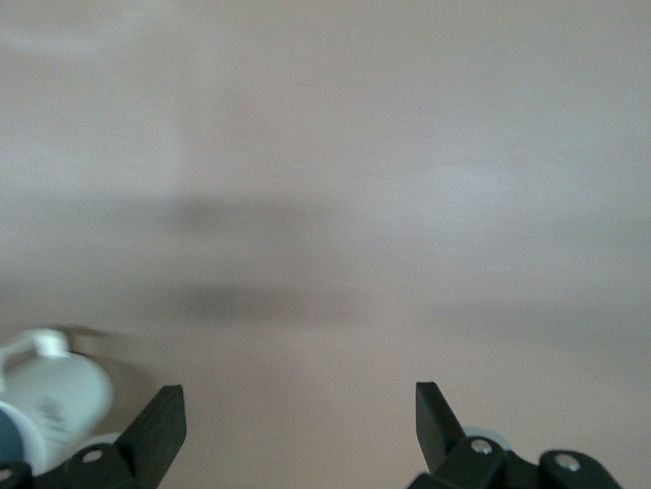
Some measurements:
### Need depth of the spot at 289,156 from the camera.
35.0 cm

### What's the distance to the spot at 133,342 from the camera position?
37.4 cm

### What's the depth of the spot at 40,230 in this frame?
36.3 cm

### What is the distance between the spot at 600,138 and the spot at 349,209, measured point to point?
22.8 cm

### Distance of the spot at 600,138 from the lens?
34.0 cm

